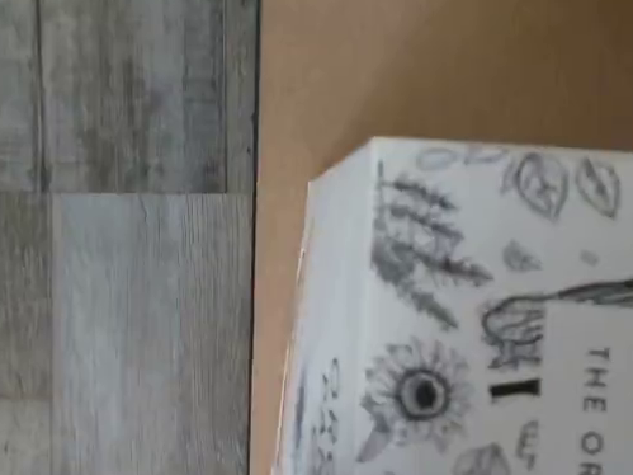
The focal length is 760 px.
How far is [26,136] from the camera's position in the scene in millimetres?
354

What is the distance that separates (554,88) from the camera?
0.290m

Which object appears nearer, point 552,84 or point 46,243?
point 552,84

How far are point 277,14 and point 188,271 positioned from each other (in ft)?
0.435

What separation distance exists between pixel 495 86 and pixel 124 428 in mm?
227

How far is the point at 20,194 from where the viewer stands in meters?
0.355

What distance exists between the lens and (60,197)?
356 millimetres

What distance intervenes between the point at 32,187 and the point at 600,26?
0.253 metres

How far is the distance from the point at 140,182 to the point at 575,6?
20.1 cm

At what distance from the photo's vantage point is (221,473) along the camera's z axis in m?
0.364

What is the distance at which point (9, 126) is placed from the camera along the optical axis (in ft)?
1.160

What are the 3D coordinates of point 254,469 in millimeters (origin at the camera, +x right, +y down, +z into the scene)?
(-24, 89, 294)

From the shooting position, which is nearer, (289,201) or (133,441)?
(289,201)

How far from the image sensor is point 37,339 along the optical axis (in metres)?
0.357

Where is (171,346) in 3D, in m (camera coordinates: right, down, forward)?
(-0.069, 0.051, 0.361)

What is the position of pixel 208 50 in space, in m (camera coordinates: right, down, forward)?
(-0.051, -0.088, 0.358)

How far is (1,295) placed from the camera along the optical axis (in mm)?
356

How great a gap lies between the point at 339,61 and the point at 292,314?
9.6cm

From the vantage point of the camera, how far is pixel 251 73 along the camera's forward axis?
14.13 inches

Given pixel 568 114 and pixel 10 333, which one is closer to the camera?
pixel 568 114

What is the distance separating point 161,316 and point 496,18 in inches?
7.79
